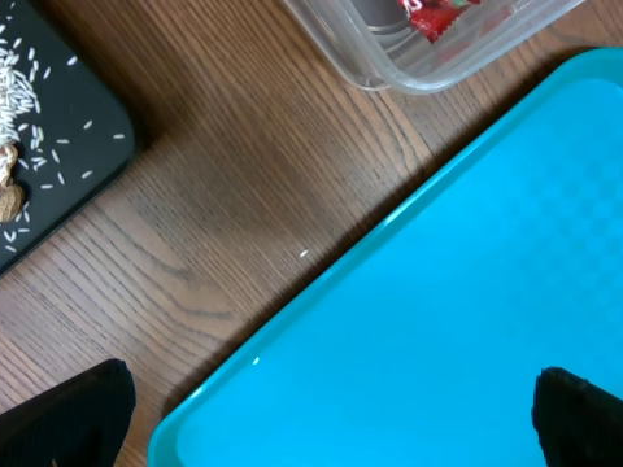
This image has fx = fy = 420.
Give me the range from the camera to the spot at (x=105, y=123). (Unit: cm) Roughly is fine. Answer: The depth is 24 cm.
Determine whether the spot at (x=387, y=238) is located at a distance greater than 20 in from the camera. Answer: no
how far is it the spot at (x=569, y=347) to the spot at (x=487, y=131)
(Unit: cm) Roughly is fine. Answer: Straight line: 17 cm.
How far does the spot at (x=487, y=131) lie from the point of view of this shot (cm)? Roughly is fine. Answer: It's 24 cm away.
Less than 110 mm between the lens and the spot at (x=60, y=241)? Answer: no
